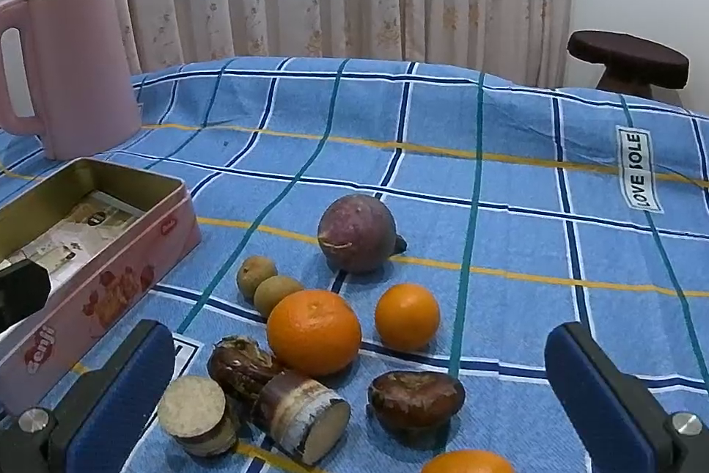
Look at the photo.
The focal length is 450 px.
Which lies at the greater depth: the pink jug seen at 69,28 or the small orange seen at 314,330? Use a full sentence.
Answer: Looking at the pink jug seen at 69,28 and the small orange seen at 314,330, the one further back is the pink jug.
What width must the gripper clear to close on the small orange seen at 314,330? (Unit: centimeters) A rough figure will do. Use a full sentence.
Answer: The breadth of the small orange seen at 314,330 is about 4 centimeters.
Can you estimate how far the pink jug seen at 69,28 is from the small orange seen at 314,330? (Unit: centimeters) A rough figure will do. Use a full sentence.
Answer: The vector from the small orange seen at 314,330 to the pink jug seen at 69,28 has a length of 44 centimeters.
